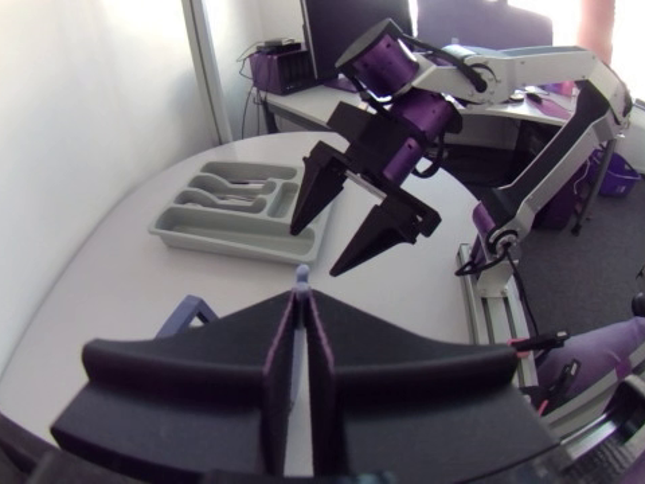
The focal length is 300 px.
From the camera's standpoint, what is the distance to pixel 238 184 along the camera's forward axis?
0.714 m

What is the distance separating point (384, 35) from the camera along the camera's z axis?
0.700 ft

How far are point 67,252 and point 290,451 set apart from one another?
0.707m

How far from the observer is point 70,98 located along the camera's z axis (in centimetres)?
51.3

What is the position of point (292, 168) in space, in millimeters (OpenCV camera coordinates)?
(-72, -175, 713)

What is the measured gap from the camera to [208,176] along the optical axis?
704 millimetres

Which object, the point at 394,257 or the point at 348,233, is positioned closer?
the point at 394,257

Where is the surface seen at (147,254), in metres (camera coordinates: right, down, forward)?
(-0.383, 0.034, 0.591)

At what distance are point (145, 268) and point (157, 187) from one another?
0.330m

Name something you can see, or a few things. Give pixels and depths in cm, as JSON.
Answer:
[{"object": "organizer", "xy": [174, 235], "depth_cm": 54.8}]

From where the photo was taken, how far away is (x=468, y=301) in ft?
1.481

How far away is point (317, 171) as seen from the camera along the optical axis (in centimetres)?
30.2

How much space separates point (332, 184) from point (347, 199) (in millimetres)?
373

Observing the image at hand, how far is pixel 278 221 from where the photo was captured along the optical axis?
1.901 ft

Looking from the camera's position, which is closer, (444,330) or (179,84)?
(444,330)

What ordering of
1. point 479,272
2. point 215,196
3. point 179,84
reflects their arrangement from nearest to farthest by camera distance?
point 479,272 → point 215,196 → point 179,84

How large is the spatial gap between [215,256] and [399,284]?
1.162ft

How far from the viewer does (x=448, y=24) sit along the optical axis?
4.083 feet
